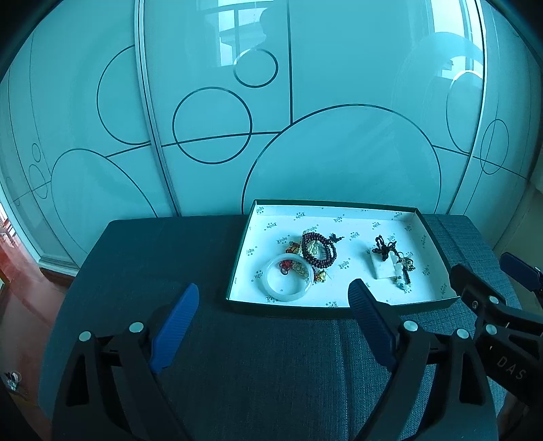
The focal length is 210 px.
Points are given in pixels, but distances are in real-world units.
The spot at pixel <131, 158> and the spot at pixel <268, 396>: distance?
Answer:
~47.8 cm
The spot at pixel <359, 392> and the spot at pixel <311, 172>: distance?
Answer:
~36.2 cm
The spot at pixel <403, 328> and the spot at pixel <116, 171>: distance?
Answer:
~53.8 cm
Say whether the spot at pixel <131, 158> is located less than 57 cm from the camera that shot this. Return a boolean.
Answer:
true
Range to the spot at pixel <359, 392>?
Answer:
~15.8 cm
